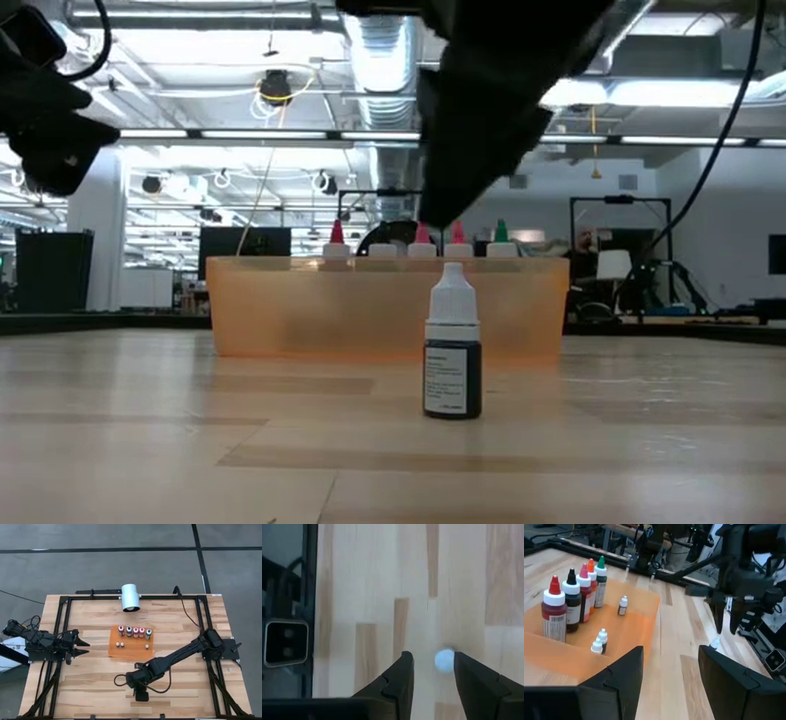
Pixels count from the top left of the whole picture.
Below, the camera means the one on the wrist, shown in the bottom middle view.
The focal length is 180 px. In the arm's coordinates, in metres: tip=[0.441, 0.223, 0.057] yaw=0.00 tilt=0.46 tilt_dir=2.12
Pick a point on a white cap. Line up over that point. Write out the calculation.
White cap: pixel (444, 660)
Where the gripper would land: (445, 649)
Error right in the picture ≈ 0.000 m
Error up in the picture ≈ -0.008 m
Picture right, in the arm's axes = (cos(yaw), sin(yaw)) = (cos(0.00), sin(0.00)) = (1.000, 0.000)
Picture up, in the arm's axes = (-sin(yaw), cos(yaw)) = (0.000, 1.000)
Move = error right × picture right + error up × picture up = 0.000 × (1.000, 0.000) + (-0.008) × (0.000, 1.000) = (0.000, -0.008) m
Goal = tip + move = (0.441, 0.223) + (0.000, -0.008) = (0.441, 0.215) m
Distance to move = √(0.000² + (-0.008)²) = 0.008 m
Already lined up (within 0.02 m)? 0.008 < 0.02, so yes
